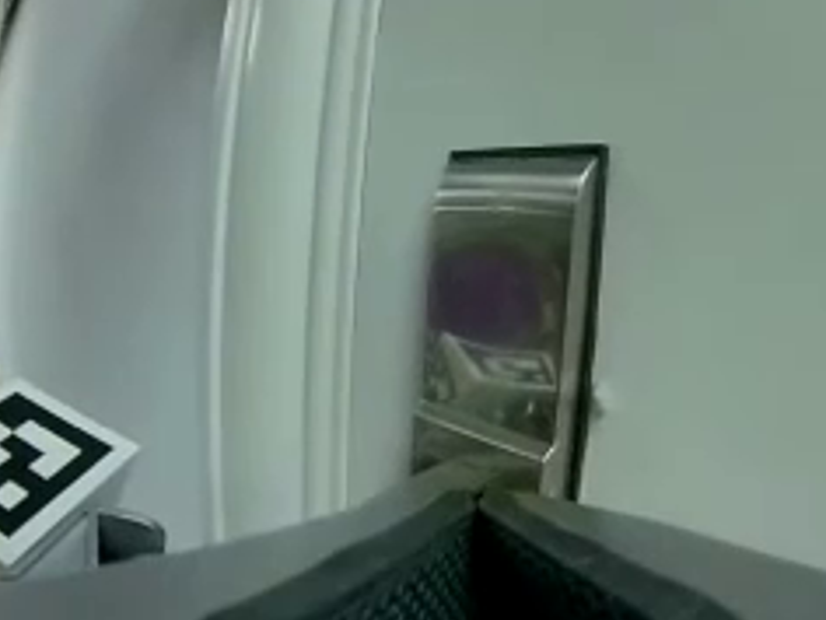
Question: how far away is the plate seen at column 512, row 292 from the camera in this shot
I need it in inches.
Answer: Around 7.3 inches

